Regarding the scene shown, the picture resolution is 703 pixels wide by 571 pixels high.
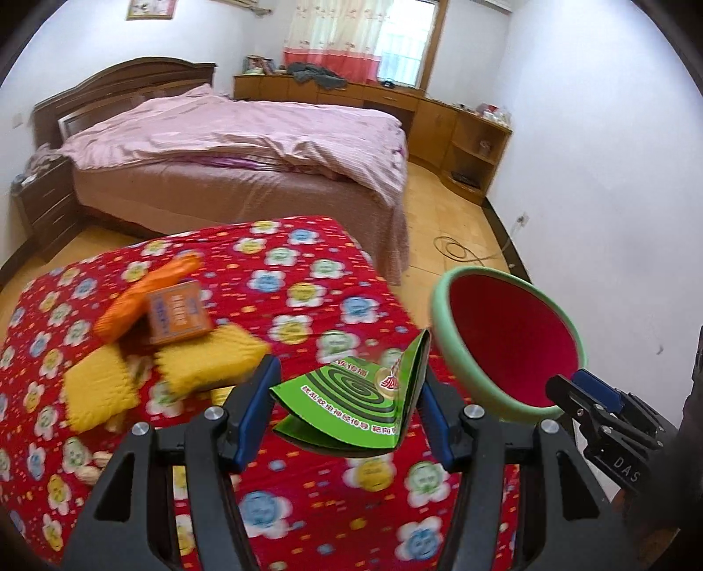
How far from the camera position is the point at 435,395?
0.287 feet

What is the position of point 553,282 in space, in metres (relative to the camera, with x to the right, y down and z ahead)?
(1.011, -0.039, 1.053)

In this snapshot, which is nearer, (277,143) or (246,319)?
(246,319)

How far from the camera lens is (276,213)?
33.08 inches

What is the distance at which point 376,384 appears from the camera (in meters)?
0.110

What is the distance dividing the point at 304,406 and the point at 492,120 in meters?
2.669

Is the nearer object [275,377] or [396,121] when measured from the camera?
[275,377]

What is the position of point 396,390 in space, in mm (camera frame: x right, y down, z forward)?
(20, 42, 106)

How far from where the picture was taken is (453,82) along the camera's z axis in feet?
7.593

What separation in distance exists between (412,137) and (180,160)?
2.543 meters

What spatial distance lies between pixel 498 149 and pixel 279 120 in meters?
1.866

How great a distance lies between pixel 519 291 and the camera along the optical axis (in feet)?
1.211

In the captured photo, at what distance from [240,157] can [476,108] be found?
9.735ft

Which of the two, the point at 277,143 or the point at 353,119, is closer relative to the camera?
the point at 277,143

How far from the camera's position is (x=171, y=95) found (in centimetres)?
155.2

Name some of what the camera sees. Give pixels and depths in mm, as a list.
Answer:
- orange box (177, 312): 186 mm
- red flowered cloth (307, 281): 305 mm
- flattened green mosquito-coil box (351, 403): 96 mm
- bed (246, 145): 795 mm
- orange packet (142, 293): 178 mm

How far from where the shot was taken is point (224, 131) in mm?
872

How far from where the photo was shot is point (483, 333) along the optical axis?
43.1 centimetres
